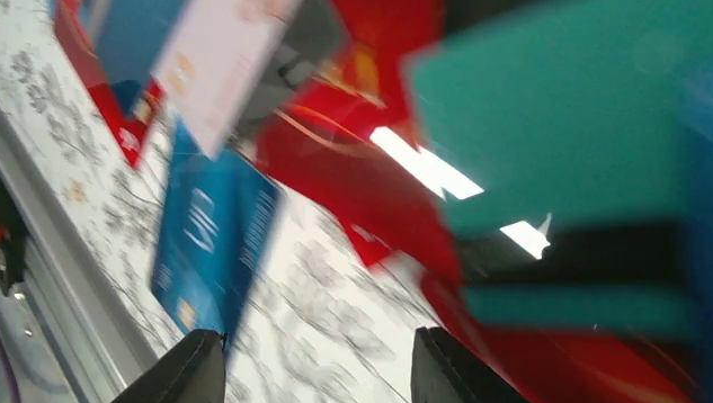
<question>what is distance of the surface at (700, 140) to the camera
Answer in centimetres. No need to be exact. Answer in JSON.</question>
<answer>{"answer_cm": 7}</answer>
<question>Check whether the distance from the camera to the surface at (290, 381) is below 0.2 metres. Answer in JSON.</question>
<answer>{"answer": true}</answer>
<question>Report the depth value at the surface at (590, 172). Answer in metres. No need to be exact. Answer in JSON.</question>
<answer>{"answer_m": 0.08}</answer>
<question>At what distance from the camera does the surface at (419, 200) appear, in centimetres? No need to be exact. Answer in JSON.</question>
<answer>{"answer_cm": 10}</answer>
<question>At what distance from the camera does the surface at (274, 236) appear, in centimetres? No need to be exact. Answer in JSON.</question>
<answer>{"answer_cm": 14}</answer>
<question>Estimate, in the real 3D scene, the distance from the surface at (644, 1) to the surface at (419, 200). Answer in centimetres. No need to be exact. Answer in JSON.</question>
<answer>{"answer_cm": 5}</answer>
